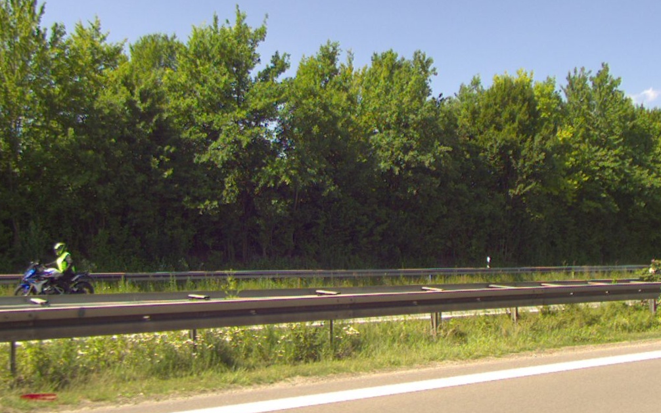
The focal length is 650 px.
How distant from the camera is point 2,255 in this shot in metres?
26.3

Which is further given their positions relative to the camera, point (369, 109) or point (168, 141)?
point (369, 109)

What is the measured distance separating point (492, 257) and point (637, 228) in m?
15.3

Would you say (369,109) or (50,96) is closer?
(50,96)

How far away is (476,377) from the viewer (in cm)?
703

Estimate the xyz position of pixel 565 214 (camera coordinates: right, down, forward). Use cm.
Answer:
(1584, 57, 4521)

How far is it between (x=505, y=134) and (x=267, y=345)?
35440mm

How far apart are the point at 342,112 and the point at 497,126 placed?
538 inches

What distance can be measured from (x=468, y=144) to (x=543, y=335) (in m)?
32.1

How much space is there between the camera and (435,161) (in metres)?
37.1

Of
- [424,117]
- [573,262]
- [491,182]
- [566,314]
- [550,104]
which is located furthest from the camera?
[550,104]

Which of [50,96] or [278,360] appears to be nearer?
[278,360]

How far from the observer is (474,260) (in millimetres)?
40962

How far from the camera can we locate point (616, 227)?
1960 inches

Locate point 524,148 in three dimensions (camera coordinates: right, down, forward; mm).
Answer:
(11988, -3447, 41489)

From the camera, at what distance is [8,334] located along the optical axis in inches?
234

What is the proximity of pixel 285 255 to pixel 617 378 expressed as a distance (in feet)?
92.4

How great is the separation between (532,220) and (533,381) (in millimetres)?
39323

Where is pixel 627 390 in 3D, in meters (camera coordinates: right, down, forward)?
(2.97, 1.79, 6.69)

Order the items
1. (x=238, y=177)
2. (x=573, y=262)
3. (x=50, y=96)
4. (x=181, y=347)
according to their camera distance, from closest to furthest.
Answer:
(x=181, y=347) < (x=50, y=96) < (x=238, y=177) < (x=573, y=262)

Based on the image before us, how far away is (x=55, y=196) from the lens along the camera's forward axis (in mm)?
27349

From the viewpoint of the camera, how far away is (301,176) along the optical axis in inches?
1210

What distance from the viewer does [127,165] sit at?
28337mm
